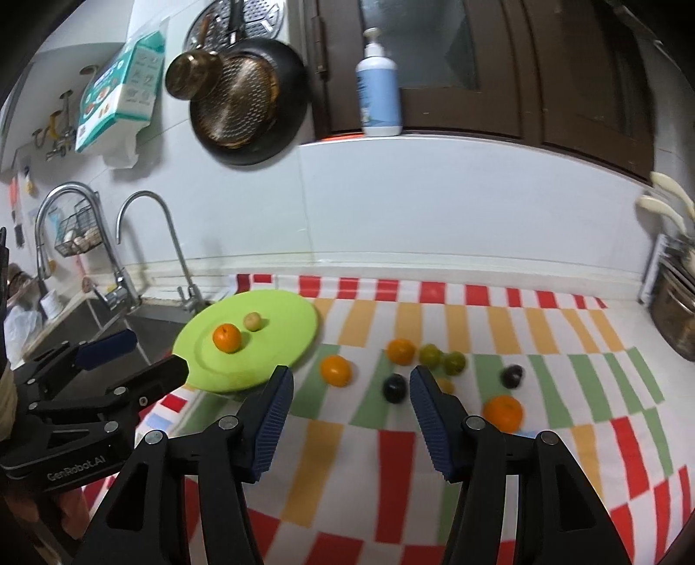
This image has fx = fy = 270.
Find the true width of the large orange @ column 399, row 350. Give it in millimetres. -> ~32 millimeters
closer one? the large orange @ column 399, row 350 / the dark fruit @ column 394, row 389 -> The dark fruit
Find the distance between the dark fruit @ column 394, row 389 and the large orange @ column 399, row 350. Give it in millimetres. -> ~56 millimeters
